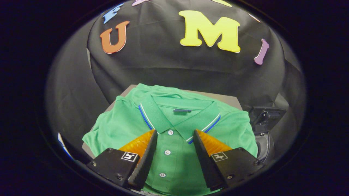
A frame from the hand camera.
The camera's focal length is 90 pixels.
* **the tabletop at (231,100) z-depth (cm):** 22.6
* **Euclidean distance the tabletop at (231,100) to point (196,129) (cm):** 16.9
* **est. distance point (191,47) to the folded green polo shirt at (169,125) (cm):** 46.7
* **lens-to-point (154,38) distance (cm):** 37.0
